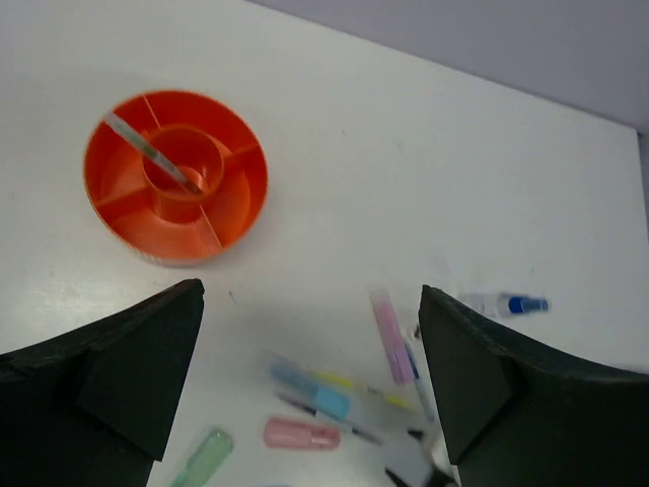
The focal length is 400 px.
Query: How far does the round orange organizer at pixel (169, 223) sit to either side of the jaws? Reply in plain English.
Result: The side-to-side move that centers the gripper on the round orange organizer at pixel (169, 223) is 146 mm left.
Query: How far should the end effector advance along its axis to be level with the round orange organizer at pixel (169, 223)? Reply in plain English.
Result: Depth-wise, along the approach, the round orange organizer at pixel (169, 223) lies in front of the fingers by 181 mm.
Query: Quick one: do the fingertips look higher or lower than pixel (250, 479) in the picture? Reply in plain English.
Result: The fingertips are higher in the picture.
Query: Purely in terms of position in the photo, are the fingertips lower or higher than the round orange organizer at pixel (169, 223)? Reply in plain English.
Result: The fingertips are lower in the photo.
